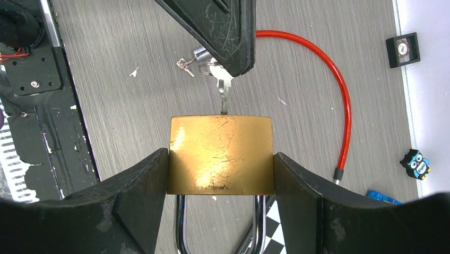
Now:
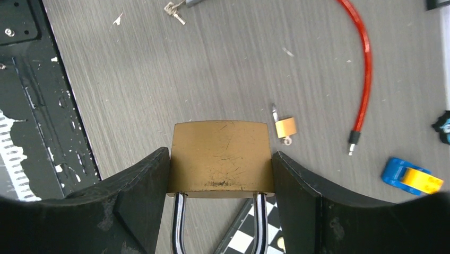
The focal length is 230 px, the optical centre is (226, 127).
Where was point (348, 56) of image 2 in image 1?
[331, 104]
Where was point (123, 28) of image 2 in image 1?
[139, 80]
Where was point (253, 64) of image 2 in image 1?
[253, 111]
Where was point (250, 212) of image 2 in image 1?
[249, 246]
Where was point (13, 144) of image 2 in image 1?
[26, 187]
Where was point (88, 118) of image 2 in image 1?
[101, 161]
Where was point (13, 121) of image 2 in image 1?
[29, 165]
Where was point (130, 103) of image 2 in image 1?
[142, 146]
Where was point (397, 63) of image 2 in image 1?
[371, 109]
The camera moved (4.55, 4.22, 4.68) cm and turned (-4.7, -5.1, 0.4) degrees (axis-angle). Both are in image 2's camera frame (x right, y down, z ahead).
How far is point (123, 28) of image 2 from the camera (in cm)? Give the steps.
In image 1: (139, 80)
Lens distortion: small
With the camera's turn undone = (139, 80) rotated by (4.7, 5.1, -0.4) degrees = (160, 62)
Parallax in x = 160 - 123 = 37 px
Pixels from centre = 160 - 226 = -66 px
Depth = (focal length * move right - pixels from centre * move ahead) / parallax = (230 * 4.55 - (-66) * 4.68) / 37 = (1046.5 - (-308.88)) / 37 = 1355.38 / 37 = 36.6 cm
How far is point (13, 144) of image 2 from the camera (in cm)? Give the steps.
In image 1: (26, 187)
Lens distortion: small
With the camera's turn undone = (26, 187) rotated by (4.7, 5.1, -0.4) degrees = (63, 165)
Parallax in x = 63 - 13 = 50 px
Pixels from centre = 63 - 226 = -163 px
Depth = (focal length * move right - pixels from centre * move ahead) / parallax = (230 * 4.55 - (-163) * 4.68) / 50 = (1046.5 - (-762.84)) / 50 = 1809.34 / 50 = 36.2 cm
